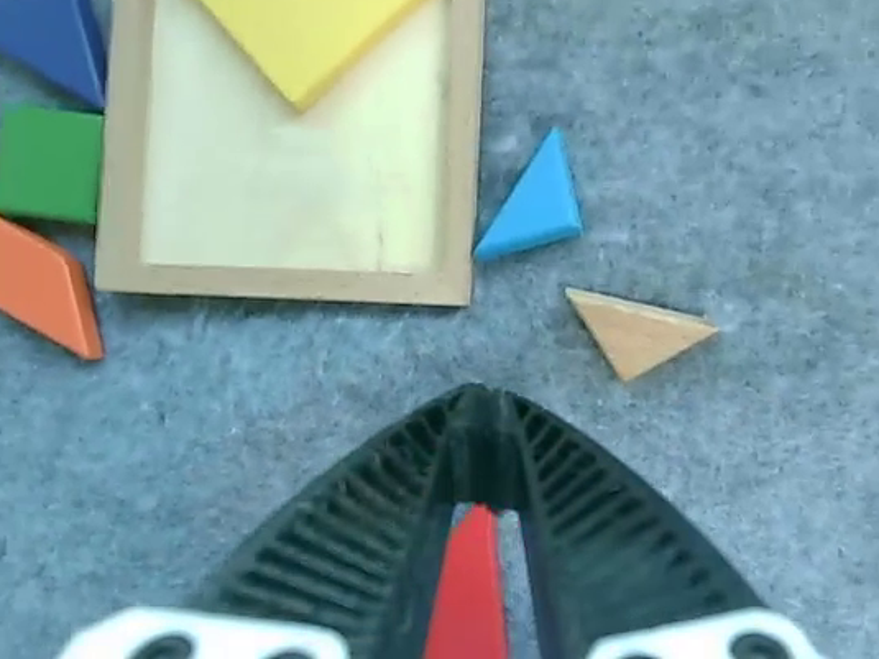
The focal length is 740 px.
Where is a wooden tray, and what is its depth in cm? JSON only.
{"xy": [465, 117], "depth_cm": 23.2}
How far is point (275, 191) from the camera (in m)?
0.239
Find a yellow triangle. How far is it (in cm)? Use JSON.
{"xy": [301, 9], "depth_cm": 23.5}
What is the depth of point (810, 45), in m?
0.236
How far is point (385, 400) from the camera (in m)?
0.235
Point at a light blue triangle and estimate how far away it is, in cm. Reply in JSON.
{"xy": [534, 204], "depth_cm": 22.7}
